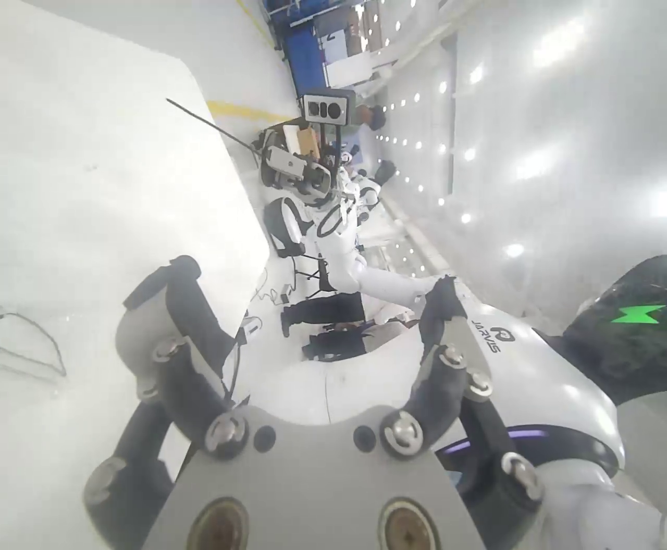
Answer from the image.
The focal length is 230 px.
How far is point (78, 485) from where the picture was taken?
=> I'd estimate 250 mm.
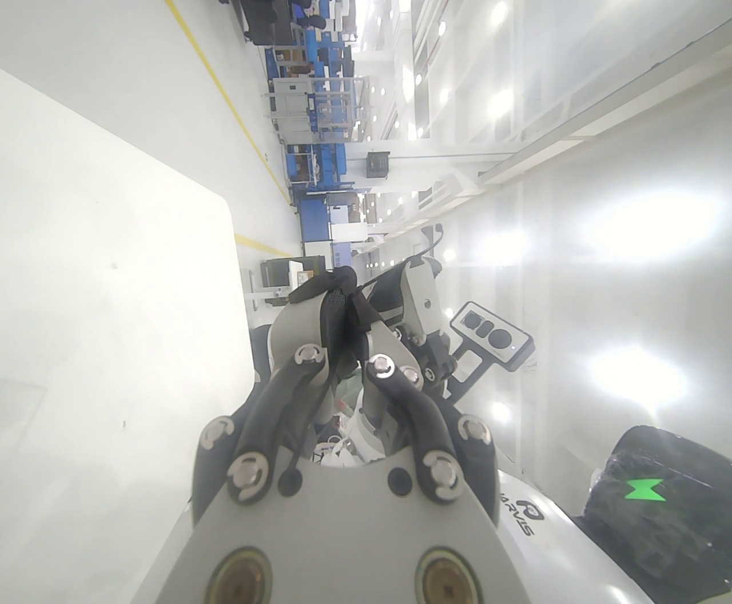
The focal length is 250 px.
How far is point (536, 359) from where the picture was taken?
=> I'd estimate 4286 mm.
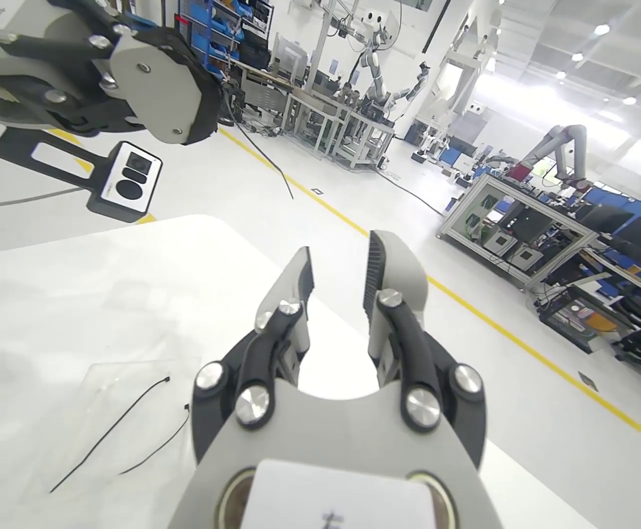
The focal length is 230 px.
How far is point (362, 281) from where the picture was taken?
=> I'd estimate 1678 mm.
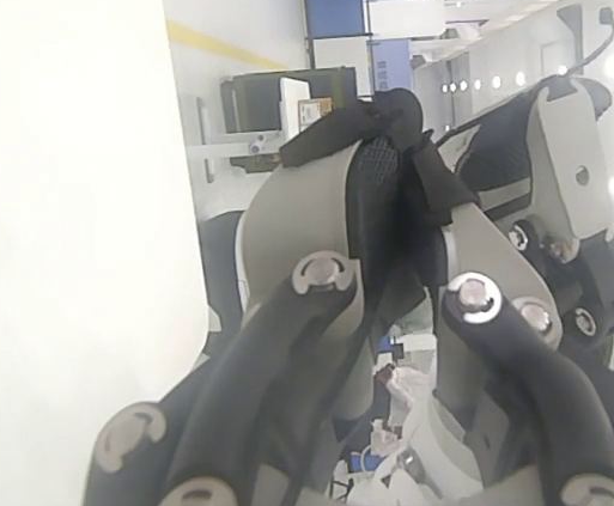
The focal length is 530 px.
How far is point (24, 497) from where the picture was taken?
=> I'd estimate 498 mm.
